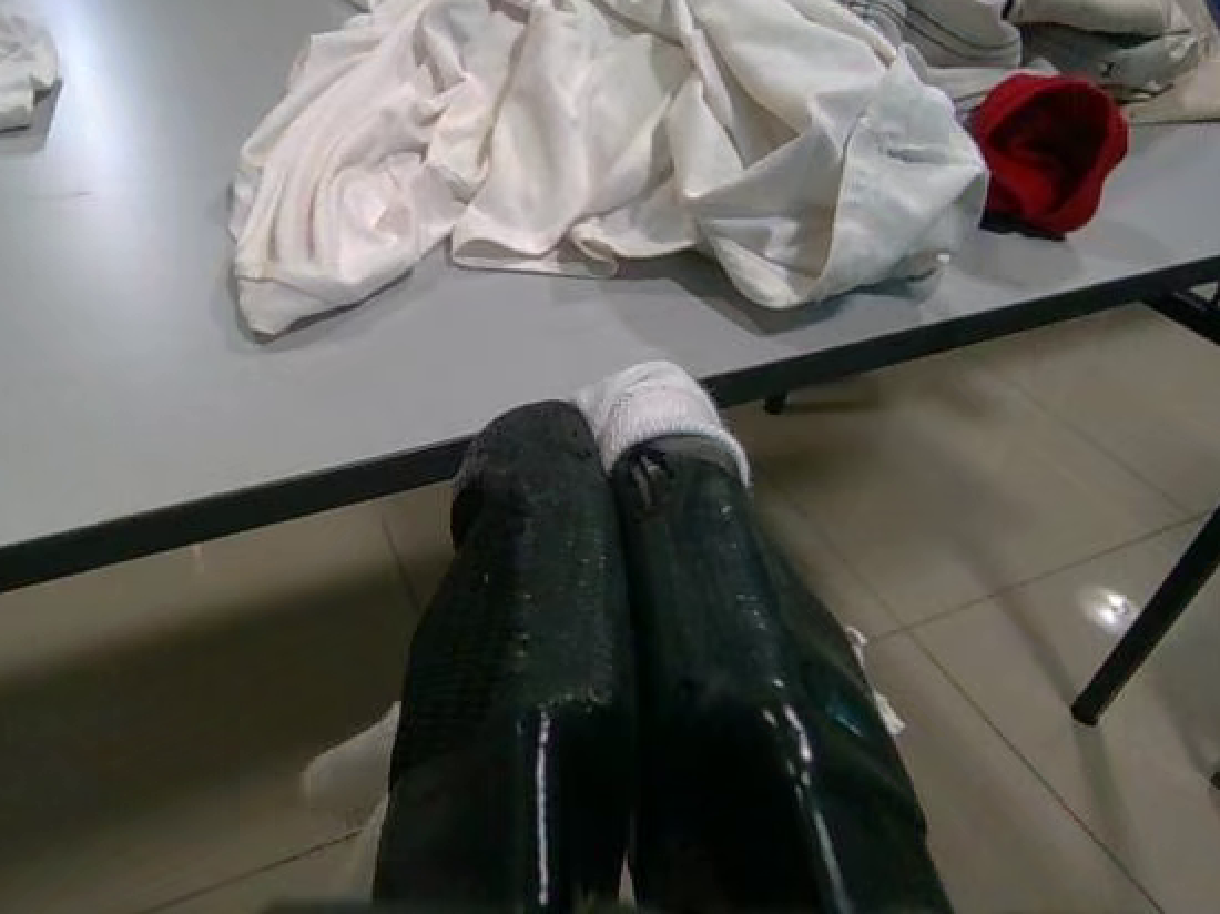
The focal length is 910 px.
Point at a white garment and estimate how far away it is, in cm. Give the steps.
Position in the image: (635, 83)
Edge pixels: (280, 106), (914, 73)
Size in pixels = sqrt((914 - 280)^2 + (106 - 73)^2) = 635 px
Physical size: about 28.4 cm
Distance = focal length * physical size / size in pixels = 910 * 28.4 / 635 = 40.7 cm
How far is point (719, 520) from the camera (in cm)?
7.2
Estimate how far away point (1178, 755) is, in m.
1.05
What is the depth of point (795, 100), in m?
0.33
